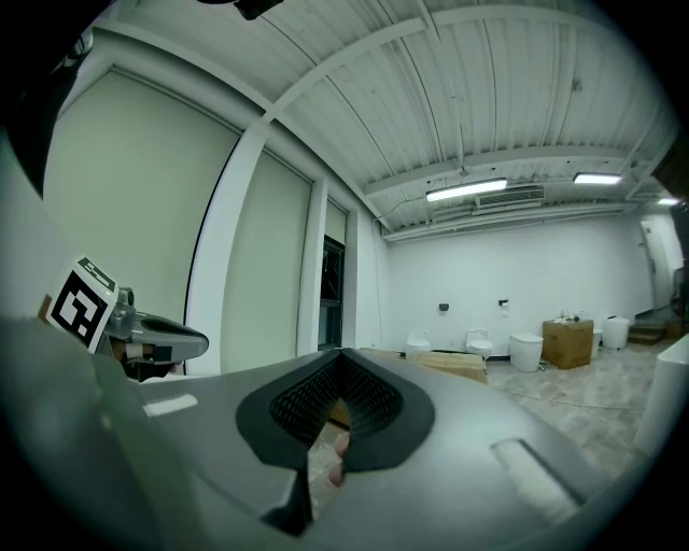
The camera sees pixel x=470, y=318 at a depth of 7.4 ft.
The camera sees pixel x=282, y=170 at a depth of 4.9 ft.
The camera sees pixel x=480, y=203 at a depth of 6.5 ft.
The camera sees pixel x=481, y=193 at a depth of 6.1 ft.
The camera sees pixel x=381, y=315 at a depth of 8.8 ft.
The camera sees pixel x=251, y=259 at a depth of 3.9 ft.
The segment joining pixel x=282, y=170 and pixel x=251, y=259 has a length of 3.3 ft.
